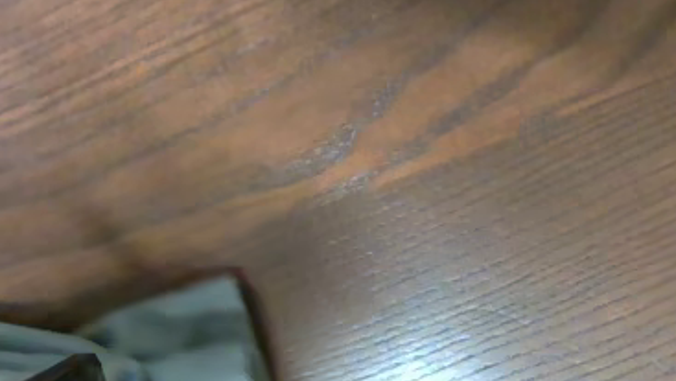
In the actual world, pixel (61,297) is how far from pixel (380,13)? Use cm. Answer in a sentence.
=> distance from pixel (61,297) to pixel (380,13) is roughly 18.0 centimetres
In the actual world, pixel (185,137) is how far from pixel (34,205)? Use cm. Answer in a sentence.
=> distance from pixel (185,137) to pixel (34,205) is roughly 7.5 centimetres
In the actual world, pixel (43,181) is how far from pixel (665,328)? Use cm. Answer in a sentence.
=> distance from pixel (43,181) to pixel (665,328) is roughly 25.7 centimetres
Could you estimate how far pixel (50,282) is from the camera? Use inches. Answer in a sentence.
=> The camera sees pixel (50,282) at a depth of 10.6 inches.
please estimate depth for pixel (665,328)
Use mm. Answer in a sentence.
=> The distance between the lens and pixel (665,328) is 208 millimetres.
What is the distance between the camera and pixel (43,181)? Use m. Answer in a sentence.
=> In this image, the depth of pixel (43,181) is roughly 0.267 metres.
